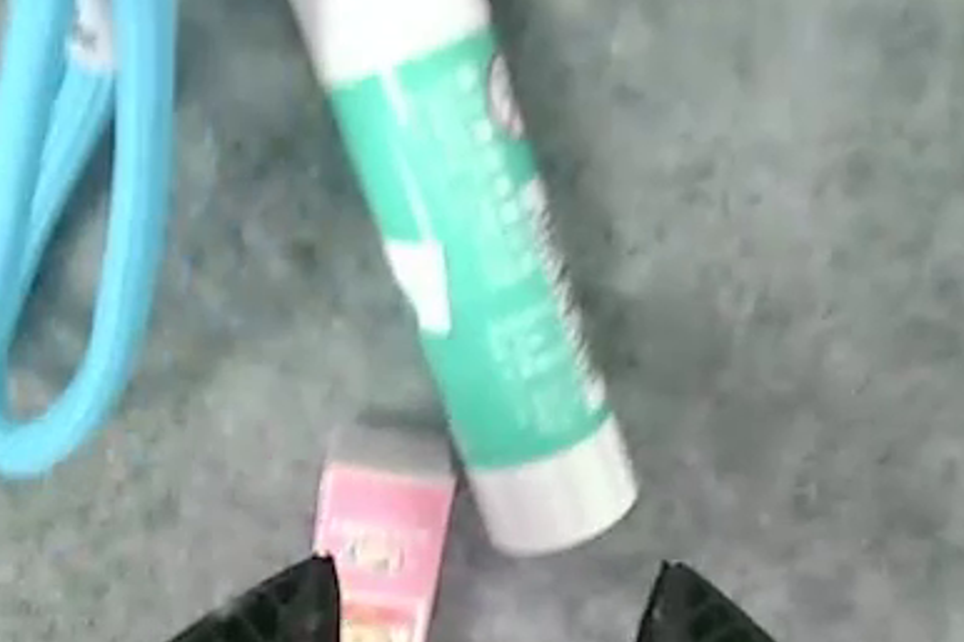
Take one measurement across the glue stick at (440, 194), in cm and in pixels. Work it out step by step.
True size ≈ 2.0 cm
Opposite edges: (374, 216), (533, 165)
Size in the image = √((533 − 374)² + (216 − 165)²) = 167 px
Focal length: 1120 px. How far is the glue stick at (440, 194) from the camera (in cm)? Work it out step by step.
Depth = focal length × true size / size in the image = 1120 × 2.0 / 167 = 13.4 cm
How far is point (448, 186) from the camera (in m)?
0.13
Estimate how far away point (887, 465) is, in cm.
16.0
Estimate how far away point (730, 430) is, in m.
0.16
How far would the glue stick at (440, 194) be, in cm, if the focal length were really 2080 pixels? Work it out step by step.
Depth = focal length × true size / size in the image = 2080 × 2.0 / 167 = 24.9 cm
